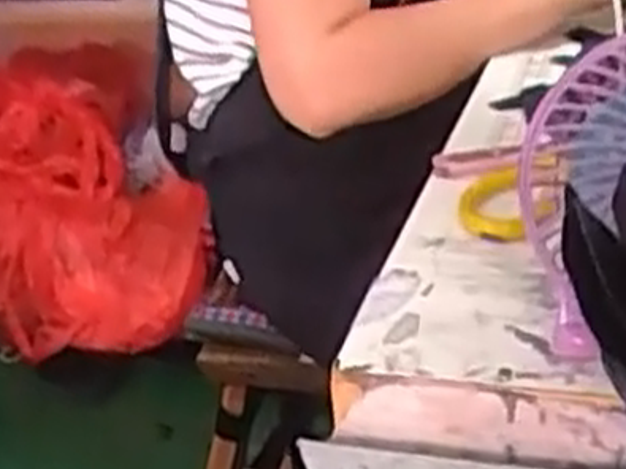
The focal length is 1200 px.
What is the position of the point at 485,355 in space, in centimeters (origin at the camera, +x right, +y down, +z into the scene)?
(7.6, 5.3, 53.5)

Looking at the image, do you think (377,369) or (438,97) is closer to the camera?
(377,369)

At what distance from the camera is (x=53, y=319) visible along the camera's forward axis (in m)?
1.93

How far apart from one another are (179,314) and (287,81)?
1058 mm

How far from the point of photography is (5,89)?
2062mm

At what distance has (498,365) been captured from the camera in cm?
52.5

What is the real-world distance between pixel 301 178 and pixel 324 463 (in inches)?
18.20

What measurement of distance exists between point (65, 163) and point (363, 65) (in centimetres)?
120.6

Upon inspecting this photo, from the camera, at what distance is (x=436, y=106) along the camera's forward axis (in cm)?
94.3

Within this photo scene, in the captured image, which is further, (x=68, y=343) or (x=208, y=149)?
(x=68, y=343)

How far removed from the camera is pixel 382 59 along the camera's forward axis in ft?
2.97

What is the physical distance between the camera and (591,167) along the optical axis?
1.707 ft

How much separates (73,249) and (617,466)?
155.3cm

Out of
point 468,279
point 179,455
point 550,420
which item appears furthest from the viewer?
point 179,455

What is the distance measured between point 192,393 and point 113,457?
0.16m

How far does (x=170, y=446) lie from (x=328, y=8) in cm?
118.5

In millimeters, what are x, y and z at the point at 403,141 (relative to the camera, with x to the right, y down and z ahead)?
(71, -73, 941)

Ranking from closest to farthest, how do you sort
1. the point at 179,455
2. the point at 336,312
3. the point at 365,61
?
the point at 365,61 < the point at 336,312 < the point at 179,455

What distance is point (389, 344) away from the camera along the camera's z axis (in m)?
0.55

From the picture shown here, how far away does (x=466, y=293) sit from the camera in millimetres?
586

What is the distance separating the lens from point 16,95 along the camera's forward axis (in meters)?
2.06

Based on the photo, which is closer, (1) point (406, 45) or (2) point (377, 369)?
(2) point (377, 369)

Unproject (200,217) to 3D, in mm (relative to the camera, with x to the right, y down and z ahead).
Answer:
(-184, -27, 1953)
